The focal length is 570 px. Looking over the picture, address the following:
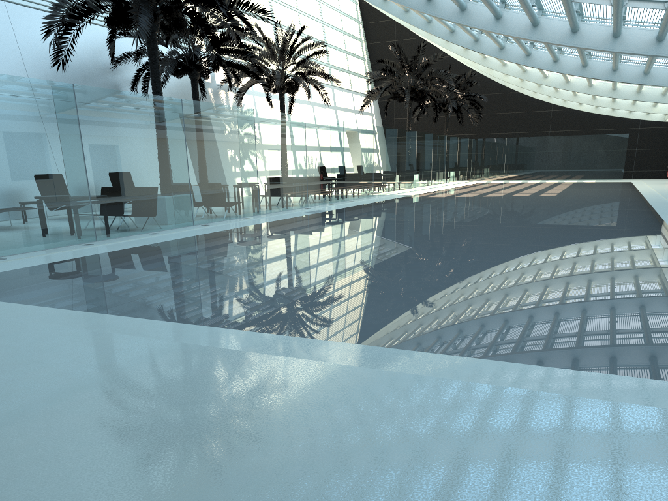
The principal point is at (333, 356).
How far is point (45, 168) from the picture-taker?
369 inches

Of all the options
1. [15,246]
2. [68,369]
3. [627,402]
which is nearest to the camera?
[627,402]

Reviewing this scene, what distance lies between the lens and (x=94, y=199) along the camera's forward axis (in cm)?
1033

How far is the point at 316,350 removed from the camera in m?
4.23

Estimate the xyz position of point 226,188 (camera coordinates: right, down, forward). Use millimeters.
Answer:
(-2619, -4104, 13882)

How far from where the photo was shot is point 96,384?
3.57m

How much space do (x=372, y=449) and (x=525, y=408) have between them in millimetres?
973

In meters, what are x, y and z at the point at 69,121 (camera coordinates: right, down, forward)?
(-4.49, -4.00, 9.66)

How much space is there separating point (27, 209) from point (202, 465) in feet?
27.5

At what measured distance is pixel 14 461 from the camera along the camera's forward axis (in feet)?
8.69

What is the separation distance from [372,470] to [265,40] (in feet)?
76.2

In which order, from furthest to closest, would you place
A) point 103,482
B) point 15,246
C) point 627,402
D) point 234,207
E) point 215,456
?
point 234,207, point 15,246, point 627,402, point 215,456, point 103,482

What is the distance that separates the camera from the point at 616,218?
523 inches

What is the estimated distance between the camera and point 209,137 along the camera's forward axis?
1307 cm

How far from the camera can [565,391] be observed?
3387 mm

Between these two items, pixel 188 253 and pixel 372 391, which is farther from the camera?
pixel 188 253

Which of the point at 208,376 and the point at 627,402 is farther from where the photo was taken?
the point at 208,376

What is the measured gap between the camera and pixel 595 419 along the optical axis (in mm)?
2965

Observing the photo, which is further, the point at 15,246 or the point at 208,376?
the point at 15,246

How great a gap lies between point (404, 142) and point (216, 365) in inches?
939

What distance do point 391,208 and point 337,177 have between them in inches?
122

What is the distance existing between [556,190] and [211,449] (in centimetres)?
2668

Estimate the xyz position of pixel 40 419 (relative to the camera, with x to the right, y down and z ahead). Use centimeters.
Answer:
(-160, 34, 309)
